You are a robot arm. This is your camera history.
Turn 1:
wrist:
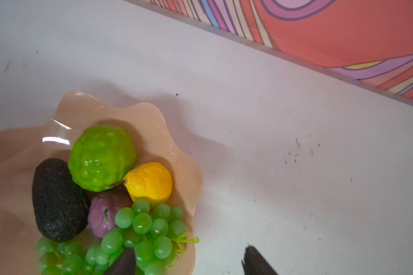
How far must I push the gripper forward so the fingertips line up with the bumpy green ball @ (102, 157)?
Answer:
103 mm
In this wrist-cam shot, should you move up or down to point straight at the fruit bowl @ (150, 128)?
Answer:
up
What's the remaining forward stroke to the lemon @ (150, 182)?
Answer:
101 mm
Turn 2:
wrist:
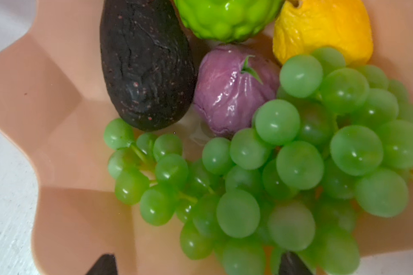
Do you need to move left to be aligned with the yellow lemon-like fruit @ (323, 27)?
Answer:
no
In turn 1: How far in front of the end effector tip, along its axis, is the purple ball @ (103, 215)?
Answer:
84 mm
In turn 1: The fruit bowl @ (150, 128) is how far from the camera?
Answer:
231 mm
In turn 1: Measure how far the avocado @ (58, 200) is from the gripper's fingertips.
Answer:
171 mm
